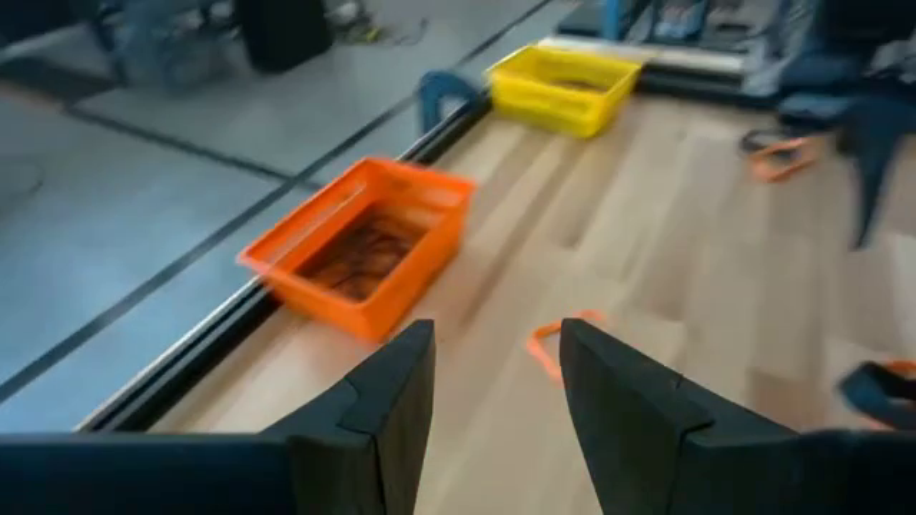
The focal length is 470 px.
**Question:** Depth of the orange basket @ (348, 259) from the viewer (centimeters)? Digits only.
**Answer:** 38.5

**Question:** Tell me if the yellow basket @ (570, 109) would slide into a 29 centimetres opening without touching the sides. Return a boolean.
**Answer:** True

